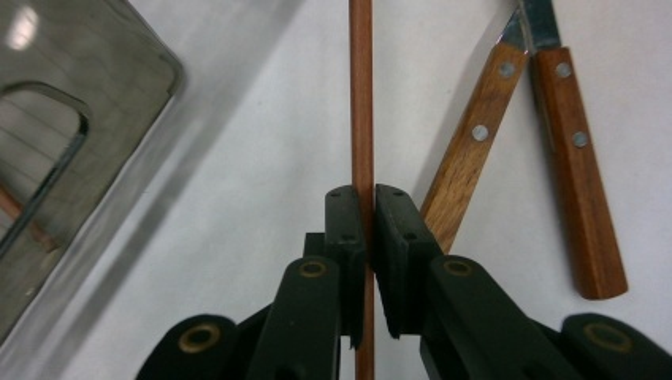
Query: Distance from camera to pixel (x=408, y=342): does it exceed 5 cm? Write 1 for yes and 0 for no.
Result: 1
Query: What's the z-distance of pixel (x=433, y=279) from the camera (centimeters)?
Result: 6.8 cm
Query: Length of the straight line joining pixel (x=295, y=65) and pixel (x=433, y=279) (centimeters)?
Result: 10.8 cm
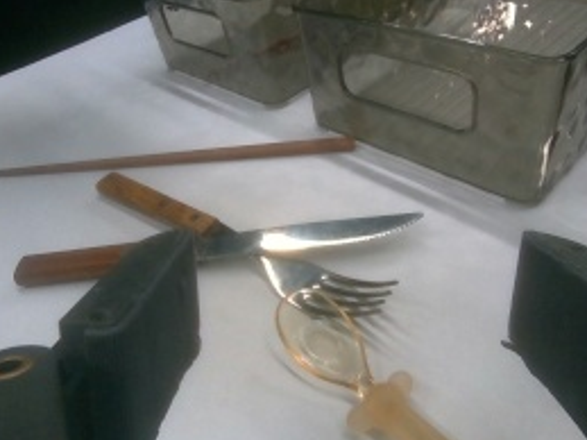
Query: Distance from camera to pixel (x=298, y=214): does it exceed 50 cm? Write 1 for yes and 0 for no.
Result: 0
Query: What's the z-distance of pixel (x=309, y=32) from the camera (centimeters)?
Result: 27.3 cm
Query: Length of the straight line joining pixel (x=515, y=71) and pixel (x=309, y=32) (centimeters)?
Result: 12.0 cm
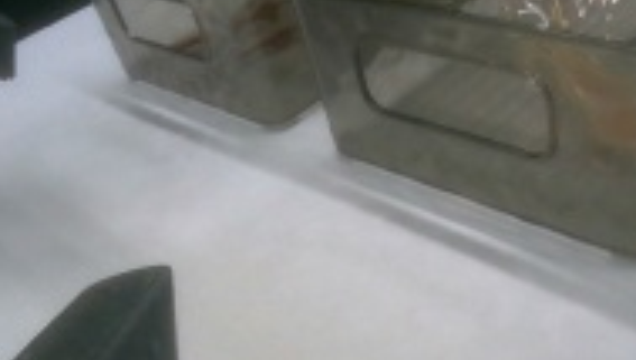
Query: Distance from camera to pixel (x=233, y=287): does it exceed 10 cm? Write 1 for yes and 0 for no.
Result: 1
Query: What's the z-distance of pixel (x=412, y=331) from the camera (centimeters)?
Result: 23.2 cm
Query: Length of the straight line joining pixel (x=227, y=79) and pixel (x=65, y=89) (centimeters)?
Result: 14.9 cm
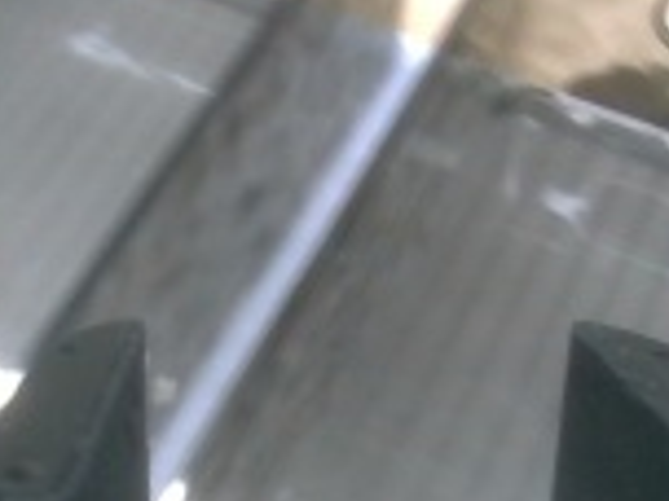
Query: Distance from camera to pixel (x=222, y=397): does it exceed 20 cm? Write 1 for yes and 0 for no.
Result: 0
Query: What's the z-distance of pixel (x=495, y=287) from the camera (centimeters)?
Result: 25.1 cm
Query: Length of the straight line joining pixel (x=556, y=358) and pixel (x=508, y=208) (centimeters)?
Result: 4.6 cm
